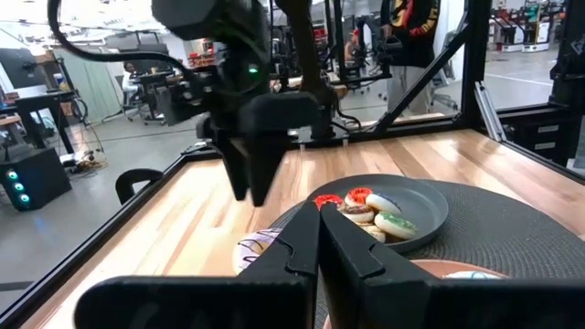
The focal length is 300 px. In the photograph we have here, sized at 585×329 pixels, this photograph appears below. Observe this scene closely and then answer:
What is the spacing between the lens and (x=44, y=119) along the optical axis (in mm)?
3508

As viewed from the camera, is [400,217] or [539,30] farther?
[539,30]

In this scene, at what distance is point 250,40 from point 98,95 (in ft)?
16.934

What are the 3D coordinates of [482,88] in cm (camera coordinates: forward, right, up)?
(66.6, 42.5, 18.0)

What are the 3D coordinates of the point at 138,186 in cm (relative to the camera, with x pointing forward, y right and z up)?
(66.0, -35.1, -4.4)

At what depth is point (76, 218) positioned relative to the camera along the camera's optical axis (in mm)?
2531

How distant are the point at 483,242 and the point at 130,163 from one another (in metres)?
3.721

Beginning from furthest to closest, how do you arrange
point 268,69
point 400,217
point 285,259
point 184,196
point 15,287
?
point 15,287
point 184,196
point 400,217
point 268,69
point 285,259

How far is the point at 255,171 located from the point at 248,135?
3.8 centimetres

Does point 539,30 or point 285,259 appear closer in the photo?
point 285,259

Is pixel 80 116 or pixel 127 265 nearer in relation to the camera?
pixel 127 265

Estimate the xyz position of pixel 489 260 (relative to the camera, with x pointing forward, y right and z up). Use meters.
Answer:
(0.315, 0.209, -0.100)

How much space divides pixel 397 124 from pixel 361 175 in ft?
0.967

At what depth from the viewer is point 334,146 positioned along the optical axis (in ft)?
2.404

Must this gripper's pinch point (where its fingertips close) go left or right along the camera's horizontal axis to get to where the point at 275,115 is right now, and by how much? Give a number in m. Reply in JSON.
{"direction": "left", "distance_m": 0.025}

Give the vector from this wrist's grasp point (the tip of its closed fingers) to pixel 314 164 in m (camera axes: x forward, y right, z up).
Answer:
(0.535, 0.033, 0.024)

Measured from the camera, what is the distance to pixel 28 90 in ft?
11.551

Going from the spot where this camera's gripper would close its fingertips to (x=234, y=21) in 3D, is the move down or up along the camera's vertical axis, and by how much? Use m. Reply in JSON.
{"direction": "up", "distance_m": 0.141}

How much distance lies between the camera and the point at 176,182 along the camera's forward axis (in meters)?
0.658

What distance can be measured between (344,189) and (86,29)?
5071mm

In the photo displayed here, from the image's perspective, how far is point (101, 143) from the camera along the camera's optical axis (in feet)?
13.425

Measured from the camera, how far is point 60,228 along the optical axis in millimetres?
2428

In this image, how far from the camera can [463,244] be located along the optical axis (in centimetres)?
34.7

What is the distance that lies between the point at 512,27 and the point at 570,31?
4474 millimetres

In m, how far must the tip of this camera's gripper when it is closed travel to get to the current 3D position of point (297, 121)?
0.147

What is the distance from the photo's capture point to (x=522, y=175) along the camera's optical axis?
18.93 inches

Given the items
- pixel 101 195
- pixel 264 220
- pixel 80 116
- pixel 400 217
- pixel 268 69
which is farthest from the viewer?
pixel 80 116
